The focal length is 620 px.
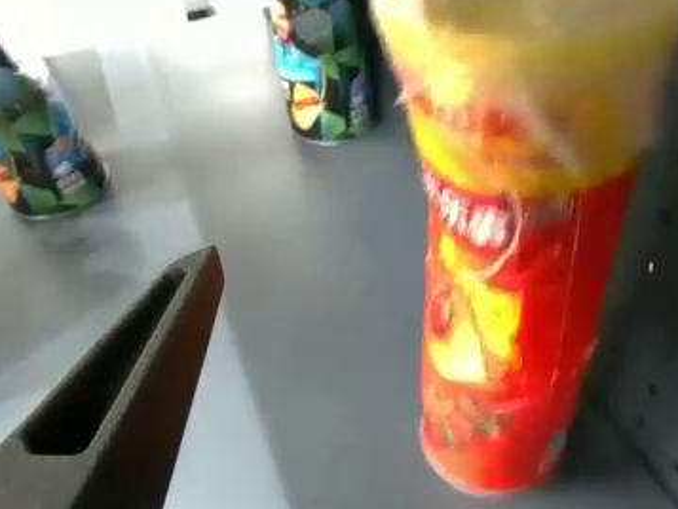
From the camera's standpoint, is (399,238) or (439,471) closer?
(439,471)

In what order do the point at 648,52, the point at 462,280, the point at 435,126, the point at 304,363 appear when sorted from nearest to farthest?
1. the point at 648,52
2. the point at 435,126
3. the point at 462,280
4. the point at 304,363

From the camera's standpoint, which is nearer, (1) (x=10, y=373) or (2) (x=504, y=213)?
(2) (x=504, y=213)

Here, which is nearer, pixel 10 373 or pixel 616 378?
pixel 616 378

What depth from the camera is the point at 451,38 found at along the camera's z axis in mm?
124

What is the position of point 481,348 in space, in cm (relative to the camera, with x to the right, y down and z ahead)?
(4.6, 3.0, 19.6)

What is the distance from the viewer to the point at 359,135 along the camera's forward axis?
47.2cm

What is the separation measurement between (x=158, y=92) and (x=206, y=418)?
32.2cm

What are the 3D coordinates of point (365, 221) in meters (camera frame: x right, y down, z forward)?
(0.018, -0.022, 0.417)

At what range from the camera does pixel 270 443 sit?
312mm

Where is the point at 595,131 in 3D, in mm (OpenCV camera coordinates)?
(56, -27, 132)

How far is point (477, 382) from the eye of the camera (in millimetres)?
209

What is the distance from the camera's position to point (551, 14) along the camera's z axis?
121mm

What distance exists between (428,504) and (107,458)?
9.09 inches

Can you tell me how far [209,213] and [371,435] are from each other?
203 millimetres

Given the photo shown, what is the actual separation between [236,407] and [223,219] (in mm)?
147

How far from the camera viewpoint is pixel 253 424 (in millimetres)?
322

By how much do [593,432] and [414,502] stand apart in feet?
0.31

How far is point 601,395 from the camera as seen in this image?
0.950 ft

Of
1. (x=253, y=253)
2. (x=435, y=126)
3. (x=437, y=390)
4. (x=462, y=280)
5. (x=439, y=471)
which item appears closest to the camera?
(x=435, y=126)

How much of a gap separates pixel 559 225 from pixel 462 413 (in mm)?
104

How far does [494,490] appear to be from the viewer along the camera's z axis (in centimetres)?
26.6

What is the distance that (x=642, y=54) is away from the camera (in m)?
0.12
